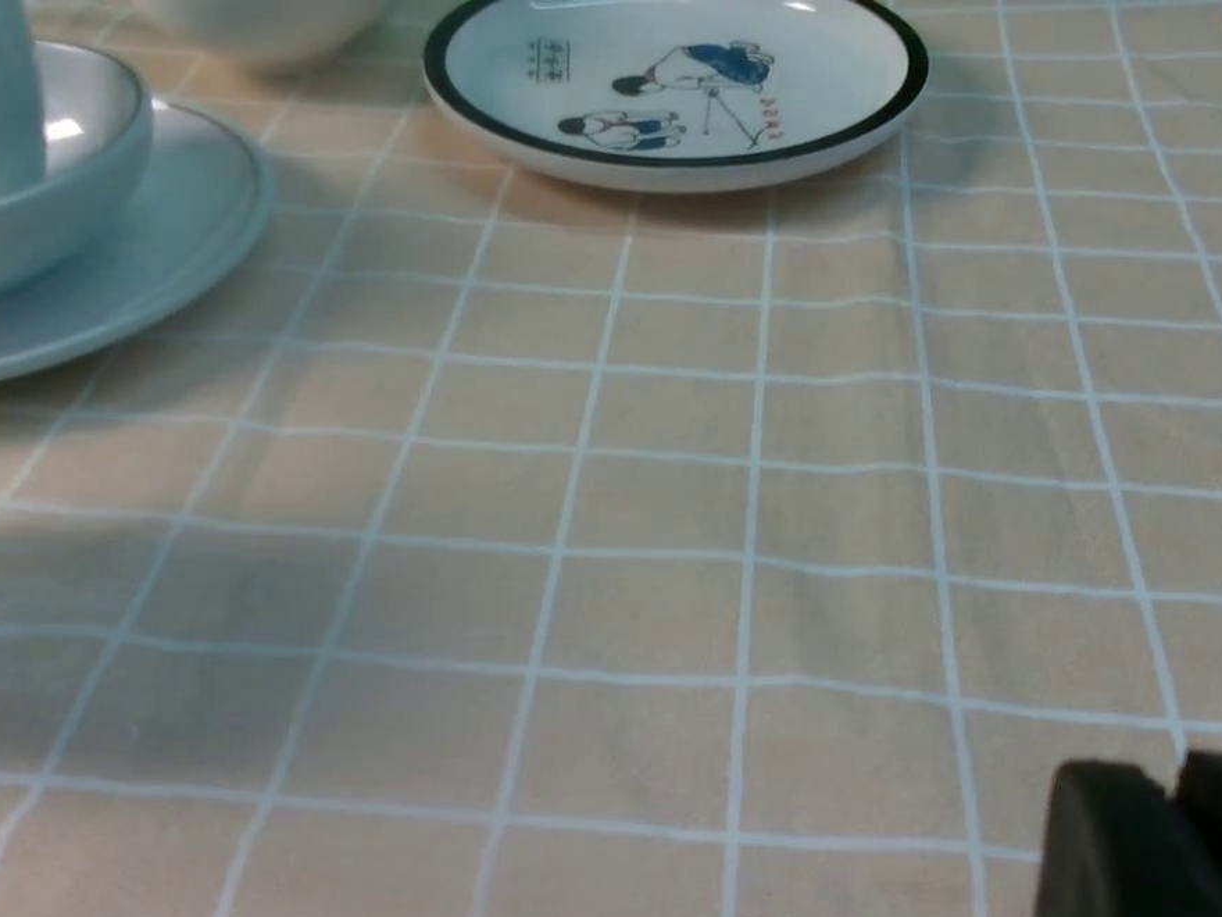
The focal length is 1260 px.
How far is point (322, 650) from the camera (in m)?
0.29
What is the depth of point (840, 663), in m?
0.29
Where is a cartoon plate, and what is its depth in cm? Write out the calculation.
Position in the image: (633, 95)
Endpoints: (433, 95), (918, 95)
Size in the image = 918 - 433 = 485 px
True size ≈ 17.5 cm
Depth = focal length * true size / size in the image = 1260 * 17.5 / 485 = 45.5 cm
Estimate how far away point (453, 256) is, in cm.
41.7
